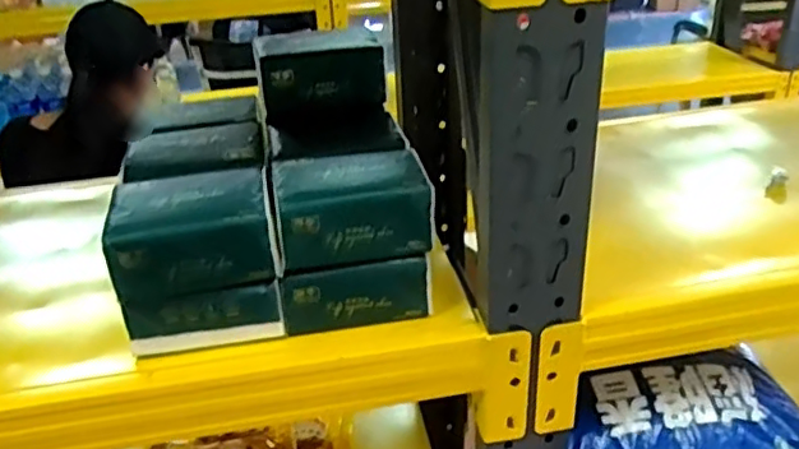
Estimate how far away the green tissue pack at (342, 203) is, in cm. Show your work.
Opposite edges: (278, 218), (433, 198)
Actual span ~ 12.5 cm
Apparent span = sqrt((433 - 278)**2 + (218 - 198)**2) = 156 px
Focal length ~ 720 px
Depth = focal length * actual span / apparent span = 720 * 12.5 / 156 = 57.7 cm
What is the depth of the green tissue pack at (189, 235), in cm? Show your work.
Opposite edges: (102, 245), (267, 223)
Actual span ~ 12.7 cm
Apparent span = sqrt((267 - 102)**2 + (245 - 223)**2) = 166 px
Depth = focal length * actual span / apparent span = 720 * 12.7 / 166 = 55.1 cm
